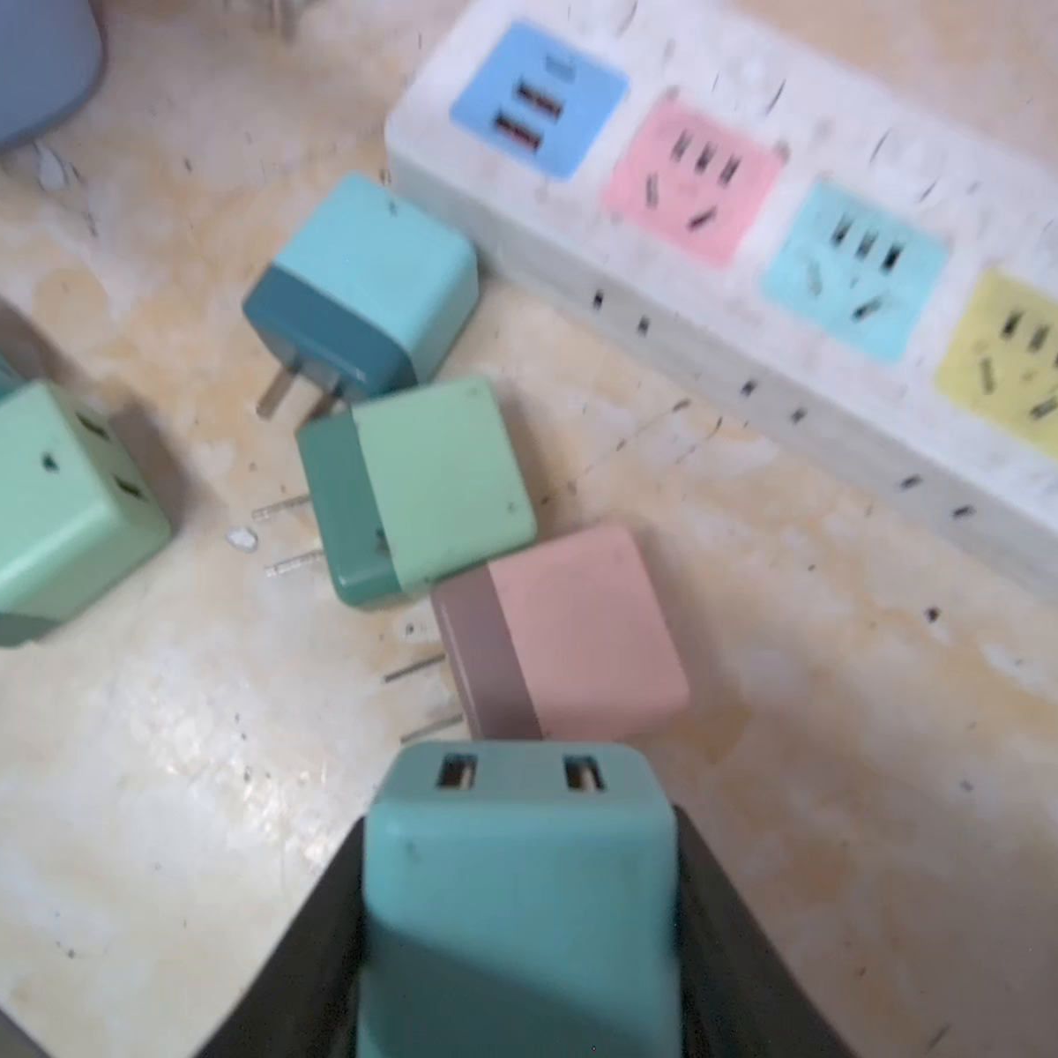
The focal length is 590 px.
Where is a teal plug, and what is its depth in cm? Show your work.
Pixel: (524, 839)
Opposite edges: (363, 900), (677, 900)
Size in the image = 677 - 363 = 314 px
Real size ≈ 3.7 cm
Depth = focal length * real size / size in the image = 590 * 3.7 / 314 = 7.0 cm
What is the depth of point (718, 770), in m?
0.143
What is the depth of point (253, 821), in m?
0.140
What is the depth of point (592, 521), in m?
0.156
